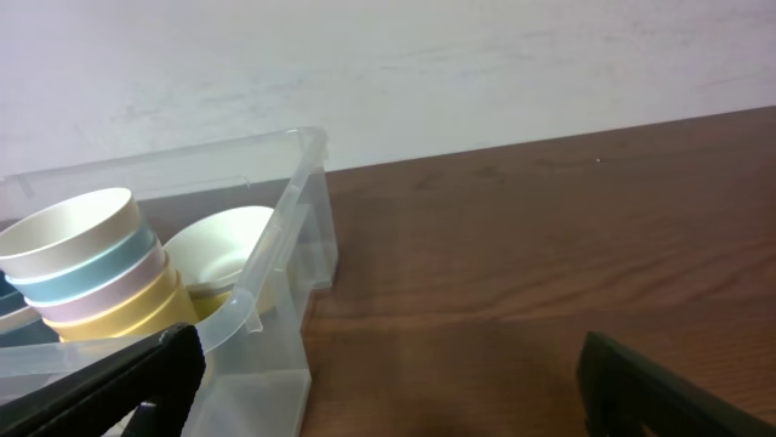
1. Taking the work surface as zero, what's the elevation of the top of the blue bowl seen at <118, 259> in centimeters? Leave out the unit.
14.7
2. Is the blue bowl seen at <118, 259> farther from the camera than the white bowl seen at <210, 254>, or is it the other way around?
white bowl
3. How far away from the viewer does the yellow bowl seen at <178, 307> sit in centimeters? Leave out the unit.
24.3
